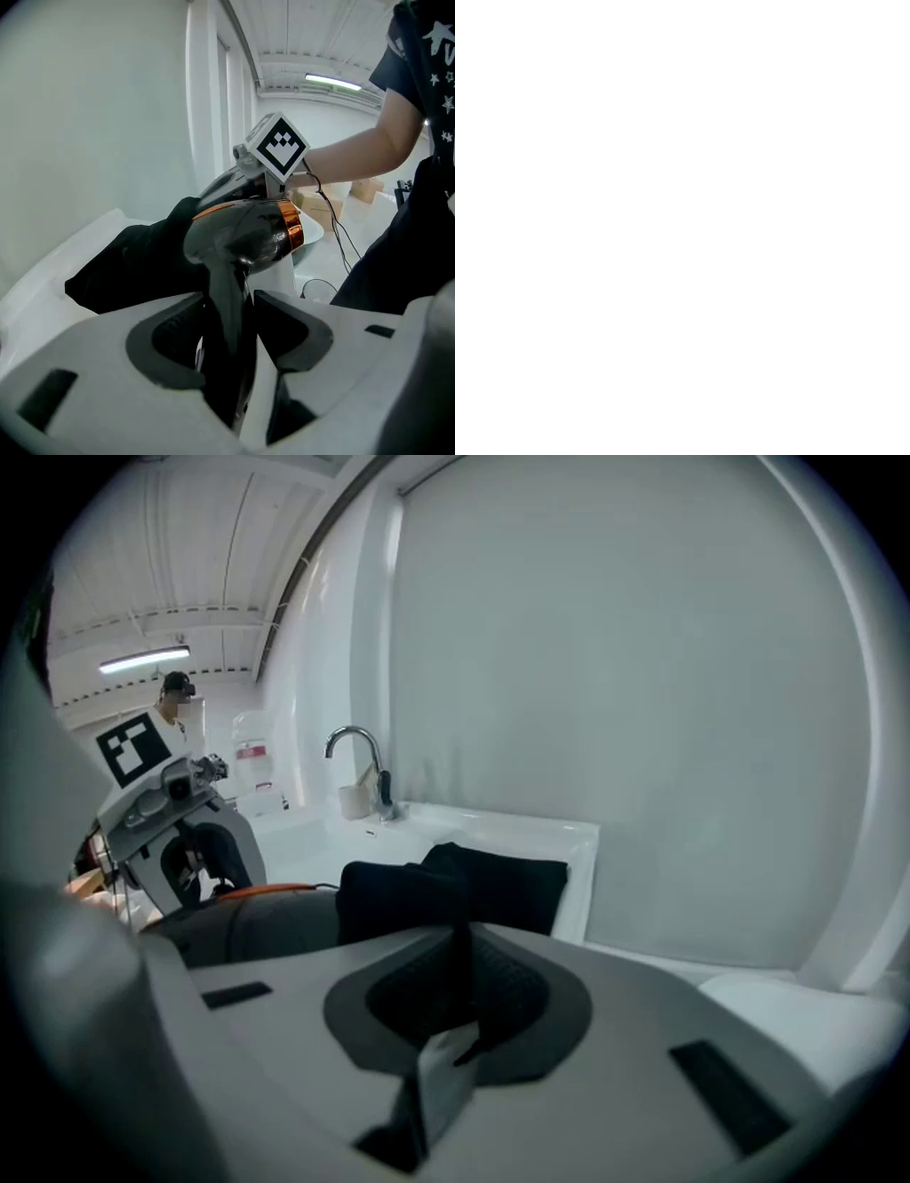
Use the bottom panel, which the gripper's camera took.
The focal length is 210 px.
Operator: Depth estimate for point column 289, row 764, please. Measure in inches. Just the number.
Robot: 46.6
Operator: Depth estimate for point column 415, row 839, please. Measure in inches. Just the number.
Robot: 18.2
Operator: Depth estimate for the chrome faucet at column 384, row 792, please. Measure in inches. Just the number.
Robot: 19.8
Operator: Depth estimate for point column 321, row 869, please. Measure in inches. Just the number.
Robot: 23.1
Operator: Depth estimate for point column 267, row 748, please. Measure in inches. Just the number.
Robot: 40.3
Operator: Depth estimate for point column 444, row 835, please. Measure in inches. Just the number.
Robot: 17.7
